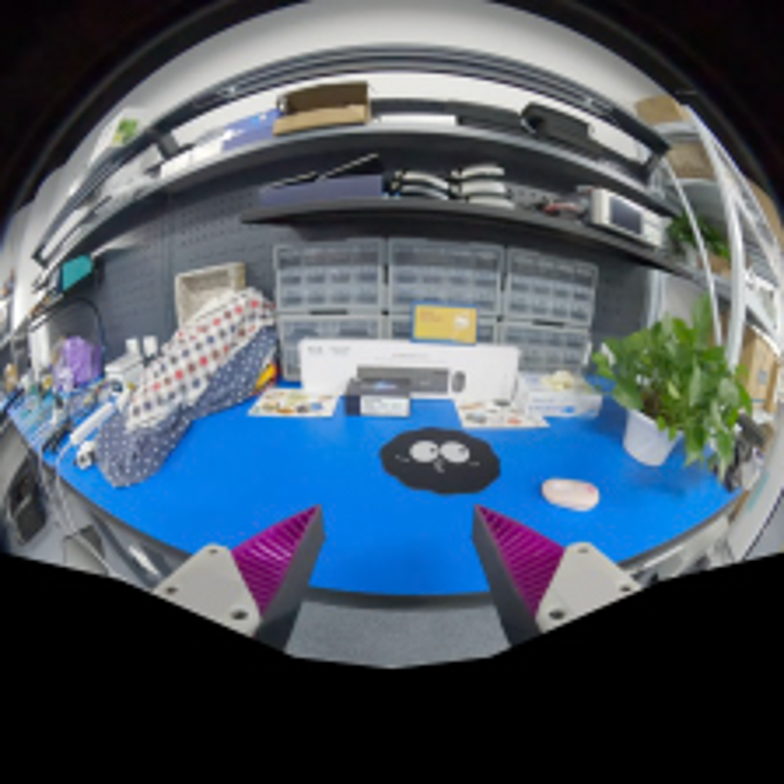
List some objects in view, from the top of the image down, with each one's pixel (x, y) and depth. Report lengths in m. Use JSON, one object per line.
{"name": "clear plastic container", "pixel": [418, 271], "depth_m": 0.698}
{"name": "clear plastic container", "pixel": [323, 274], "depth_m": 0.717}
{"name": "clear plastic container", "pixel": [540, 285], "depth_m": 0.689}
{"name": "yellow box", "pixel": [432, 323], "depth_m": 0.684}
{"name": "clear plastic container", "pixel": [397, 327], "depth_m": 0.756}
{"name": "clear plastic container", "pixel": [292, 330], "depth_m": 0.778}
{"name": "clear plastic container", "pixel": [544, 348], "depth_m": 0.760}
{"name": "polka dot cloth", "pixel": [197, 351], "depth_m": 0.624}
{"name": "small black box", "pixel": [369, 397], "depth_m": 0.663}
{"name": "pink computer mouse", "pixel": [579, 495], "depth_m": 0.393}

